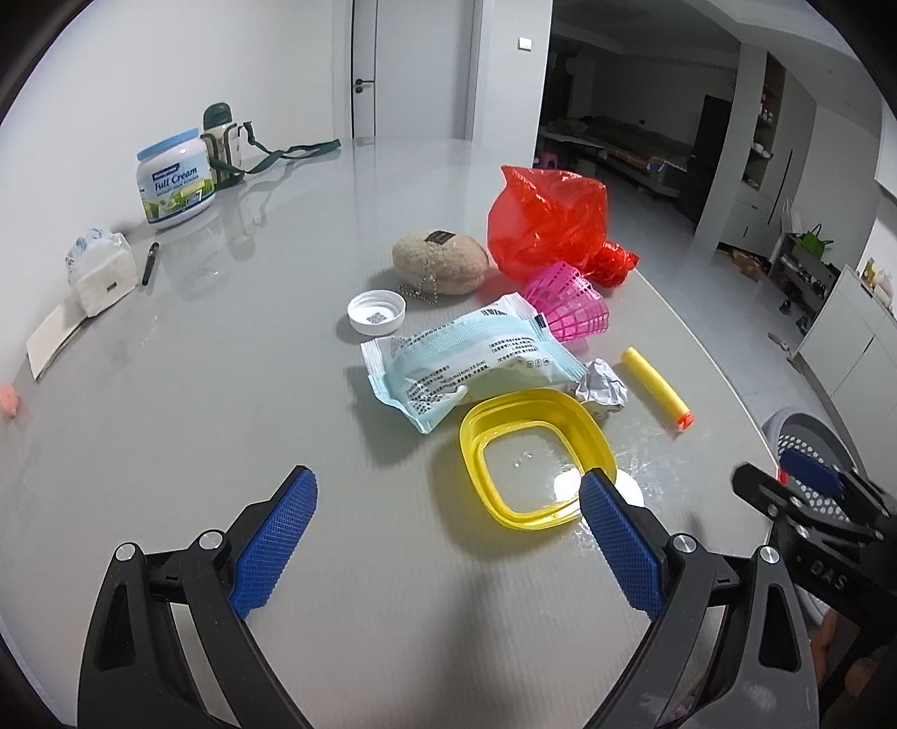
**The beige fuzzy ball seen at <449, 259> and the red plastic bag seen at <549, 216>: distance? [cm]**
~8.2 cm

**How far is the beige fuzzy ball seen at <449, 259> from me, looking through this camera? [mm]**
Looks like 233 mm.

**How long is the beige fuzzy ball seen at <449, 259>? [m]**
Around 0.073 m long.

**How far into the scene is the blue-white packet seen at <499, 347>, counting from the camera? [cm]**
Depth: 16.6 cm.

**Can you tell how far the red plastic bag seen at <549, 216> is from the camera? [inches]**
Its depth is about 8.9 in.

